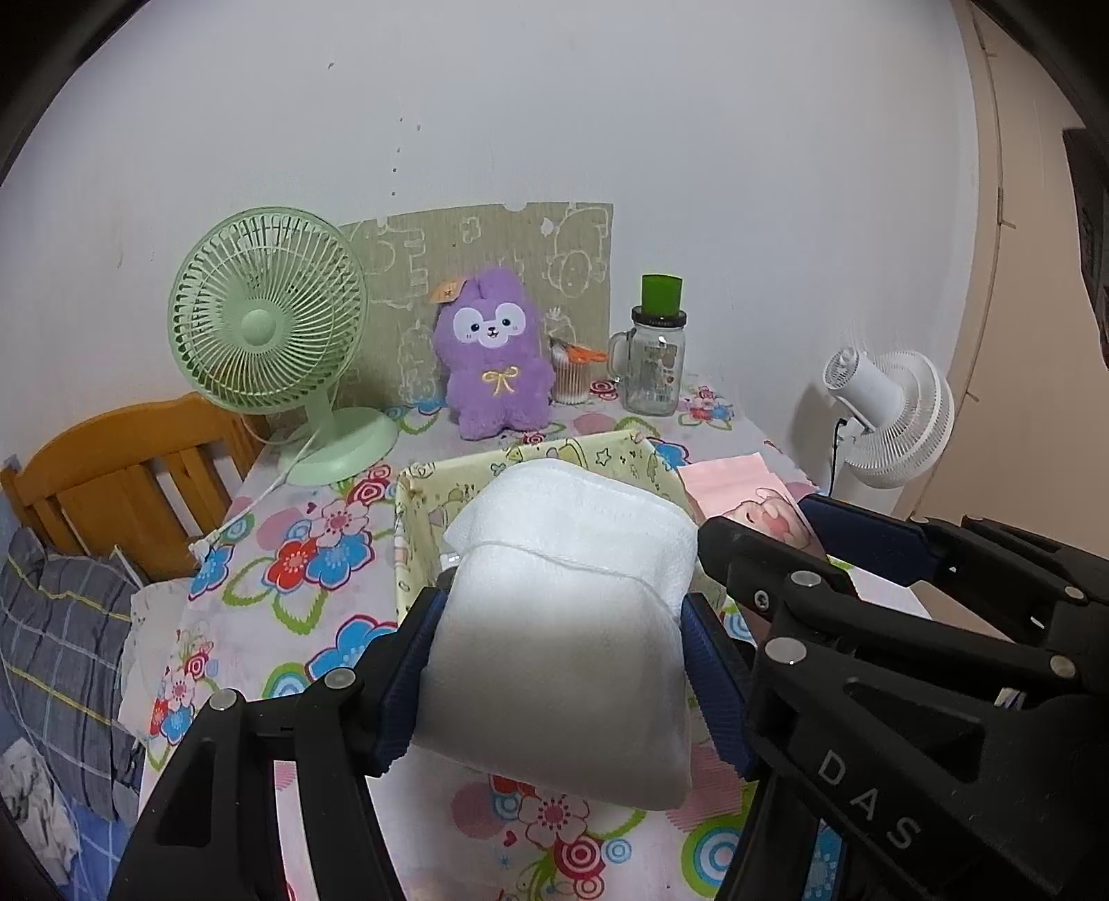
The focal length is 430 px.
nearer item, the purple plush toy vs the yellow cartoon-print fabric box ... The yellow cartoon-print fabric box.
the purple plush toy est. width ... 122 millimeters.
measured depth of the green desk fan ... 287 millimeters.
